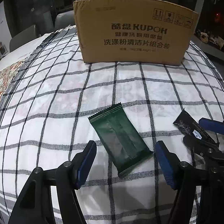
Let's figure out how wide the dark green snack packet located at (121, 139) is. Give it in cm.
About 4.7 centimetres, judging by the image.
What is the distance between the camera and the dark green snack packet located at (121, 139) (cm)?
The depth is 13.8 centimetres.
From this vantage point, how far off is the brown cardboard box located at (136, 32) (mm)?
It's roughly 164 millimetres from the lens.
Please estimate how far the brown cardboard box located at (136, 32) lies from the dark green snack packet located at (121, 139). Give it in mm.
It comes to 185 millimetres.
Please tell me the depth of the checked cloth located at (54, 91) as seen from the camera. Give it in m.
0.184 metres or so.
